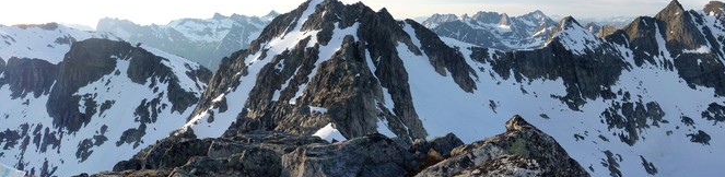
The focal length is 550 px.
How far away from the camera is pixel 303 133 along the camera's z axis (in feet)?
188

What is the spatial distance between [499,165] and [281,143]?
69.6ft

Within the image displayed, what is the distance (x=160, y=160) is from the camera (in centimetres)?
3541

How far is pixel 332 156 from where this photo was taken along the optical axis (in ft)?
55.8

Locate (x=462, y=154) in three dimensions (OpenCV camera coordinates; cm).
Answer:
(246, 164, 1343)

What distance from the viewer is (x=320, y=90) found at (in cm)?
7841

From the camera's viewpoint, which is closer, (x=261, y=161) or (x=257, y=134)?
(x=261, y=161)

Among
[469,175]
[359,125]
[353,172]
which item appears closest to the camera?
[469,175]

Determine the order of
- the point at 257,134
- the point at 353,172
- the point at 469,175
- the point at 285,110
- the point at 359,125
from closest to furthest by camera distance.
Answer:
the point at 469,175 → the point at 353,172 → the point at 257,134 → the point at 359,125 → the point at 285,110

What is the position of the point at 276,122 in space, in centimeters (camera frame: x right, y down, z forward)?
(-1088, 442, 7125)

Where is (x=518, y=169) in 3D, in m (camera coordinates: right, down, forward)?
(2.85, 1.49, 9.82)

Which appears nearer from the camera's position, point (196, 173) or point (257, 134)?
point (196, 173)

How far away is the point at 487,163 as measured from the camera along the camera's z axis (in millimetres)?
10625

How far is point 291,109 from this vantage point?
73.5 m

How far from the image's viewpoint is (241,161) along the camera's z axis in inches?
889

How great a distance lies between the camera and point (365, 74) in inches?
3035

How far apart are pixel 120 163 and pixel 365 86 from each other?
115 ft

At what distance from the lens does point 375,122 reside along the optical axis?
215 feet

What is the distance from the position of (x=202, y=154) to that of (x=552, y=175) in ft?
79.9

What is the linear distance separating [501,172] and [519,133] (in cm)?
514

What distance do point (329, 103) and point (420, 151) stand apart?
5033 cm

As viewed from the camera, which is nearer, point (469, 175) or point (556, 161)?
point (469, 175)

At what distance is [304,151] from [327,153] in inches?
34.1
